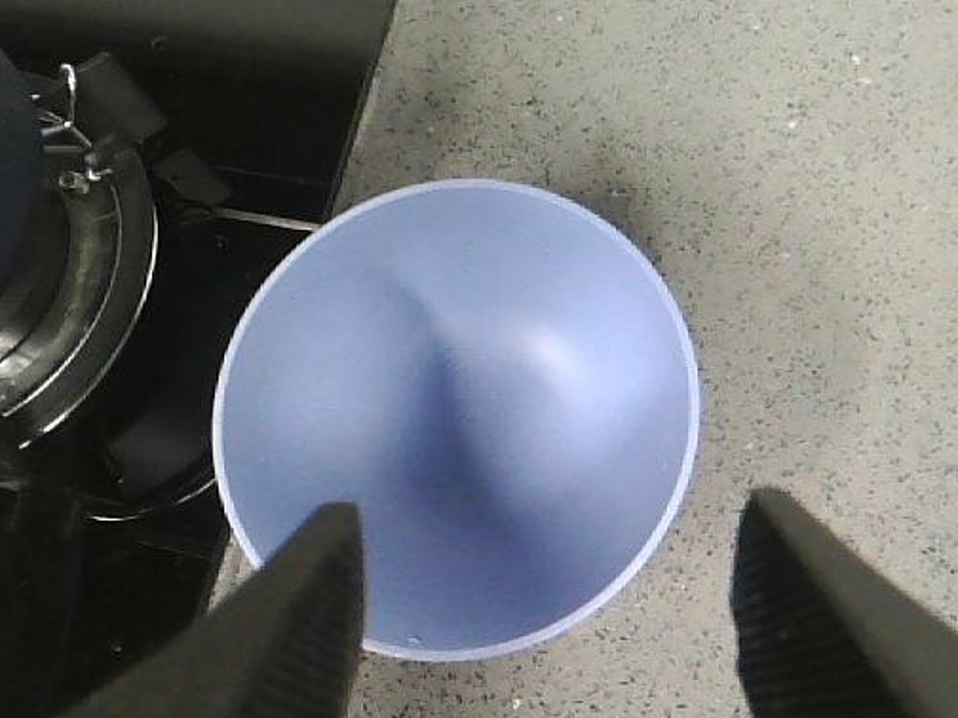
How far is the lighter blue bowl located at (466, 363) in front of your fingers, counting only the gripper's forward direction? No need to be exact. 0.22 meters
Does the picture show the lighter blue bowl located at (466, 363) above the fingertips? yes
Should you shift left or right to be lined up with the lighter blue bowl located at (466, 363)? left
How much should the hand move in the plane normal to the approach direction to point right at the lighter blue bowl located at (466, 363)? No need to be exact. left 0.03 meters; down 0.07 meters
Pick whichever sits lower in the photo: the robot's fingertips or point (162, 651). point (162, 651)
